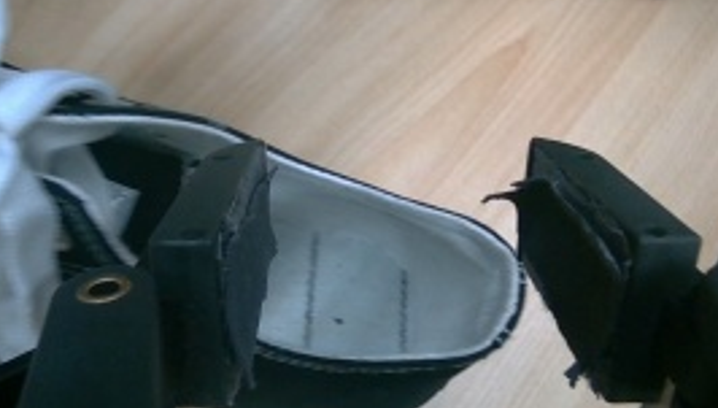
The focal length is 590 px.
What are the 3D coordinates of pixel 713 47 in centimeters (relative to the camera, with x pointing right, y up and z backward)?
(16.7, 7.4, -27.4)

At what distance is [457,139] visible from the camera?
0.227 metres

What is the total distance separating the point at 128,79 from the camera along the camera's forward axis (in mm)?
201

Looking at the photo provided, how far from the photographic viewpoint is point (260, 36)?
217mm

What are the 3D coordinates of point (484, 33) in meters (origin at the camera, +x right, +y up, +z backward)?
(0.052, 0.071, -0.243)

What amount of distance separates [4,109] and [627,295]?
11.5 centimetres

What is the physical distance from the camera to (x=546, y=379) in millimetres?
211

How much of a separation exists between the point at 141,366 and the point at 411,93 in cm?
18.1

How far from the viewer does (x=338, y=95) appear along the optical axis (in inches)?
8.62

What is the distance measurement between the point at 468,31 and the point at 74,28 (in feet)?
0.491

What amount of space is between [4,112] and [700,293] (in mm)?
122

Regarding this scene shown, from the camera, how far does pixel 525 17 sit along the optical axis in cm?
25.0

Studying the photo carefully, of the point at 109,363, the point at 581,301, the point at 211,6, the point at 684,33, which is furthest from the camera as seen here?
the point at 684,33

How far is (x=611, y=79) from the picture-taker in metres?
0.253

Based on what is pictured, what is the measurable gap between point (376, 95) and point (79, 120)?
0.395 feet

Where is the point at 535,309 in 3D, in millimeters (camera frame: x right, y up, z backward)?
(65, -39, -216)

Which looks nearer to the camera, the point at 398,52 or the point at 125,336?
the point at 125,336

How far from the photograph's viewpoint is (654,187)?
0.801ft

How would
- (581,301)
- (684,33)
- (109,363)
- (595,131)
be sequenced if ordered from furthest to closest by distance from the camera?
(684,33) > (595,131) > (581,301) > (109,363)

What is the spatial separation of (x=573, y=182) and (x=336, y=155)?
0.128 meters

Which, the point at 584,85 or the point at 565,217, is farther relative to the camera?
the point at 584,85

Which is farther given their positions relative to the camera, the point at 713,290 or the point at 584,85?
the point at 584,85

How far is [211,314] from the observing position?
77 mm
